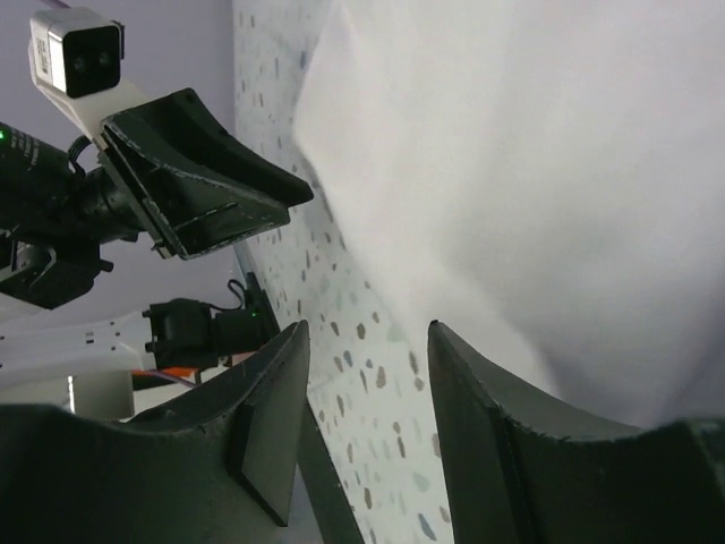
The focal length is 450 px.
### Along the gripper's pointing direction, would the white cloth near (517, 158) lie beyond a 0.039 m advance?
yes

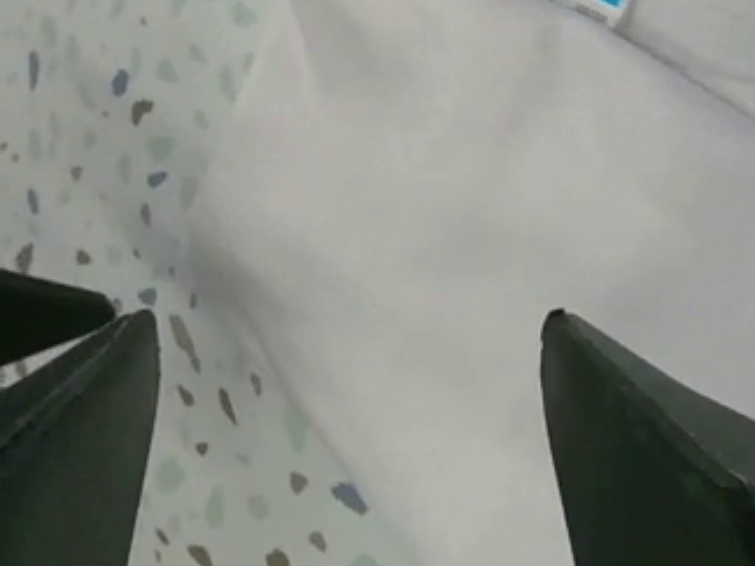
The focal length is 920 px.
### Along the gripper's pointing direction, would the white cloth near (455, 161) lie beyond a 0.09 m advance?
yes

